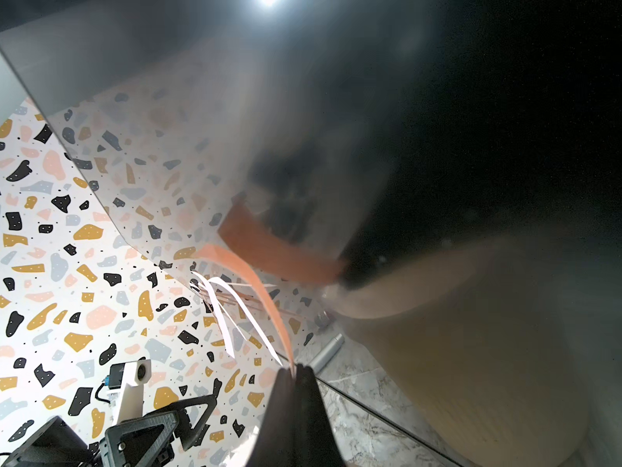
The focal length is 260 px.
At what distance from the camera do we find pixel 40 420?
0.548 m

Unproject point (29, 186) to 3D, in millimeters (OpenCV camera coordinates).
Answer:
(-703, -109, 609)

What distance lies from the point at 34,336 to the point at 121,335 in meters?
0.172

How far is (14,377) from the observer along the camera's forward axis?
21.19 inches

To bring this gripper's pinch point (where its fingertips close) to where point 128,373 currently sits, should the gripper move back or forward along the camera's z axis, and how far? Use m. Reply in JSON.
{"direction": "forward", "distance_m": 0.265}

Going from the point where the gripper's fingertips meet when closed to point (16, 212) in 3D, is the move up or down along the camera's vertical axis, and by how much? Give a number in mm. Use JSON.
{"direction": "up", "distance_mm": 96}

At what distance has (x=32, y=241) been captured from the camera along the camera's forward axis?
59.4cm

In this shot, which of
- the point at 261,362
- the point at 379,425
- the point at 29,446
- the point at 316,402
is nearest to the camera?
the point at 316,402

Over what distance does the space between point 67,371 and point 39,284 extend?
205 millimetres

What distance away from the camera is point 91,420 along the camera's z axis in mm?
594

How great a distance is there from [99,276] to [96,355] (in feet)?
0.599

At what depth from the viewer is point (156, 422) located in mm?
307

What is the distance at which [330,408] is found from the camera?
0.626 meters

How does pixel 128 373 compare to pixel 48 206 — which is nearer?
pixel 128 373

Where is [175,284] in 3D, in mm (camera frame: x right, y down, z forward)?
(-402, 140, 749)

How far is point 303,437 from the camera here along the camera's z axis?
65 mm

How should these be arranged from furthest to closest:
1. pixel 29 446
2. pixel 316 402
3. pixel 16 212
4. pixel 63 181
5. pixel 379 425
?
pixel 63 181, pixel 16 212, pixel 379 425, pixel 29 446, pixel 316 402

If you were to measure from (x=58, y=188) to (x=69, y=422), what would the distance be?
20.89 inches

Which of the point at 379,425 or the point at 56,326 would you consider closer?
the point at 379,425

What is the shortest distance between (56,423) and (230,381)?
1.643 feet

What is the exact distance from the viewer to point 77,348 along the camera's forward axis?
0.604 metres

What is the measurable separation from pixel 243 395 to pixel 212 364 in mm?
137

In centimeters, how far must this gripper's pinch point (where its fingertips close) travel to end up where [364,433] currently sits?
55.3

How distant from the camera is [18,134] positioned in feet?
2.013

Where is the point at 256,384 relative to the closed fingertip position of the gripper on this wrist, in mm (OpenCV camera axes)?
(-170, 395, 724)

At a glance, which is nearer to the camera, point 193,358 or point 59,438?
point 59,438

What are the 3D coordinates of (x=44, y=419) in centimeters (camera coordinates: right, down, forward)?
(-59.8, 38.9, 55.2)
